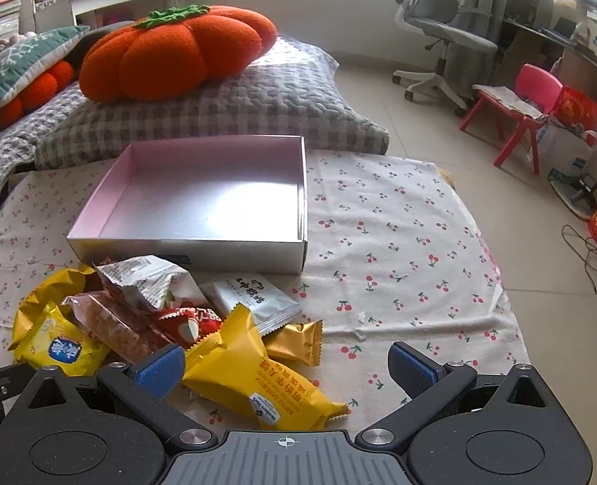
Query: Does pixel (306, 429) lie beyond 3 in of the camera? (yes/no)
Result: Yes.
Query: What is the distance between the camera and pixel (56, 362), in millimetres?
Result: Approximately 174 mm.
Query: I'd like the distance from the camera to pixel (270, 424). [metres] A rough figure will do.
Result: Approximately 0.17 m.
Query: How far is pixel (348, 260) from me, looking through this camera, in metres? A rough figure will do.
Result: Approximately 0.32 m.
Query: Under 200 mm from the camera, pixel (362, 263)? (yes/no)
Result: No.
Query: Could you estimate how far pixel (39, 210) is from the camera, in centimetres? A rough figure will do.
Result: Approximately 37 cm.
